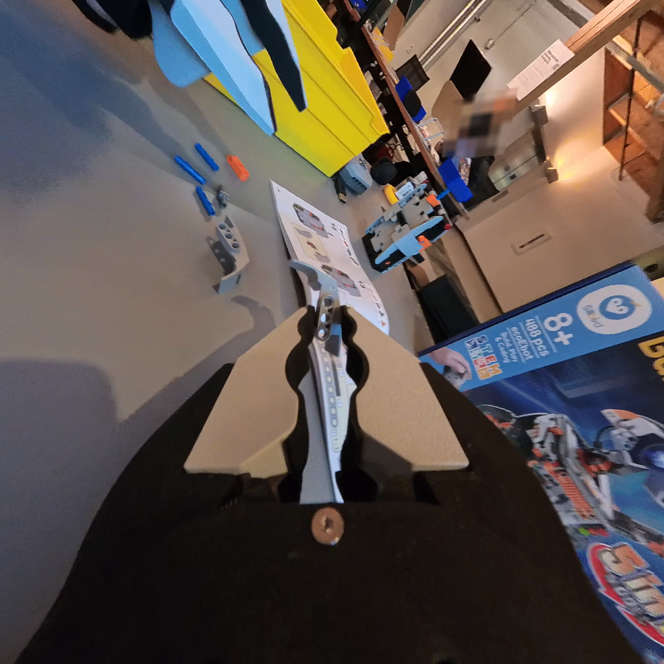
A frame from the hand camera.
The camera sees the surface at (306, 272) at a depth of 14.5 centimetres.
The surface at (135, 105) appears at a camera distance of 20.6 centimetres.
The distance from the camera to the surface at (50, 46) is 17.6 centimetres.
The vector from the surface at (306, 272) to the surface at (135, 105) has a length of 20.0 centimetres.
